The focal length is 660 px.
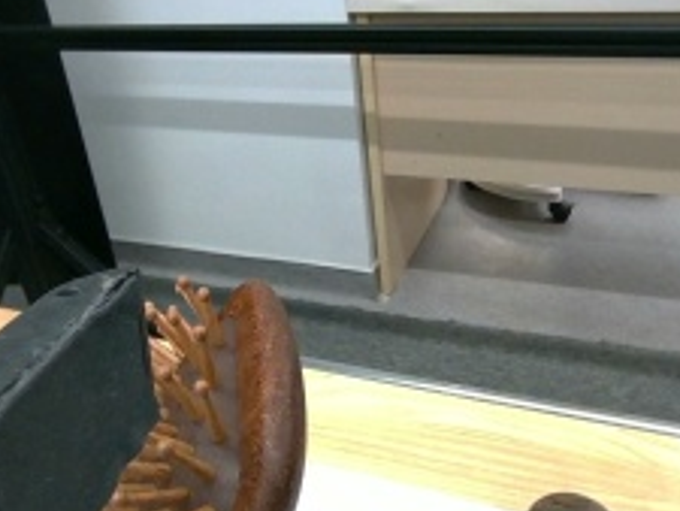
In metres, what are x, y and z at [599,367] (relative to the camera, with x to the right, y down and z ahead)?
(0.540, 0.232, 1.330)

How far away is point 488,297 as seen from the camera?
5.171 feet

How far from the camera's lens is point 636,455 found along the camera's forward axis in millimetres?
384

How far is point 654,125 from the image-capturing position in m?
1.21

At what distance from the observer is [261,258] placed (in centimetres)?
168.9

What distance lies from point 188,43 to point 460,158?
60.5 centimetres

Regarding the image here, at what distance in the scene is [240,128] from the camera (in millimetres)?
1518

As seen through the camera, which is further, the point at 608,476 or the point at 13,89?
the point at 13,89

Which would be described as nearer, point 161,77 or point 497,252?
point 161,77

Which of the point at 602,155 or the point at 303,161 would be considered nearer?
the point at 602,155

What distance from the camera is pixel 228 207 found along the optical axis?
164.4 centimetres

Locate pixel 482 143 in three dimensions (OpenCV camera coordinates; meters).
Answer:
(0.299, -0.235, 1.362)

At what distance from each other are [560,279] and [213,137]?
0.91 meters

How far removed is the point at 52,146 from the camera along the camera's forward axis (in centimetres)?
141.2

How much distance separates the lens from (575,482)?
373 millimetres

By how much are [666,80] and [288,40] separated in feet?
2.24

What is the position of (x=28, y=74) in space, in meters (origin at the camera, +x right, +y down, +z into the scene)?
(-0.614, -0.360, 1.333)

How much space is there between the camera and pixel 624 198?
6.340ft

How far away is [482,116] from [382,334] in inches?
20.95

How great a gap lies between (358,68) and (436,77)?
6.41 inches

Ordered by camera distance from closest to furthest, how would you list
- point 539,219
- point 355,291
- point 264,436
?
point 264,436, point 355,291, point 539,219

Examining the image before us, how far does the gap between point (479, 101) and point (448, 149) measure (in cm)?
12.9

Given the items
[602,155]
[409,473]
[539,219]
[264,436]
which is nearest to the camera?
[264,436]
